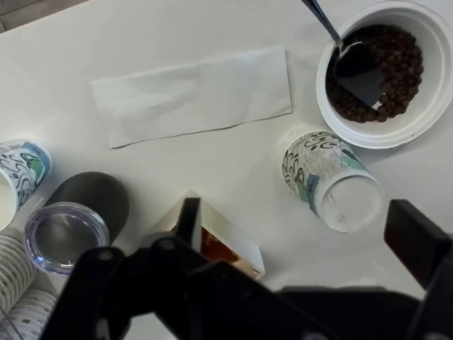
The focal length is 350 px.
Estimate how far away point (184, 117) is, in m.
0.430
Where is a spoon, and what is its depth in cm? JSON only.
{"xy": [359, 76], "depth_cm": 39.3}
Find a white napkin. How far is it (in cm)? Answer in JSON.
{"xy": [225, 92], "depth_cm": 42.2}
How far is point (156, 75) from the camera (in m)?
0.412
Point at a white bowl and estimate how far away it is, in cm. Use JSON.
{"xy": [372, 135], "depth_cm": 41.5}
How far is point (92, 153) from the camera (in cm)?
44.1
